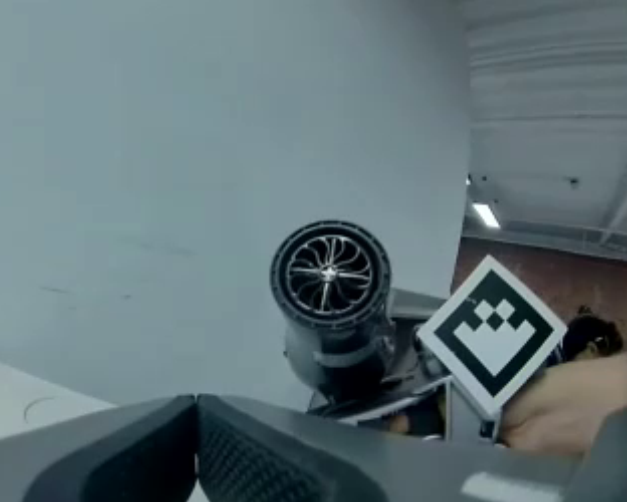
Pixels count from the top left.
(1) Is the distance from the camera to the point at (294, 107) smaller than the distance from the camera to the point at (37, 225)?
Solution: no
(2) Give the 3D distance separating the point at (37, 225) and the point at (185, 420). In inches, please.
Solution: 15.3 in
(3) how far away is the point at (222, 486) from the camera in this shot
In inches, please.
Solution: 3.3 in
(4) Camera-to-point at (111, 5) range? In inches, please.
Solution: 12.4 in
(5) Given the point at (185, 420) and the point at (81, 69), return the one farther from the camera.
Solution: the point at (81, 69)
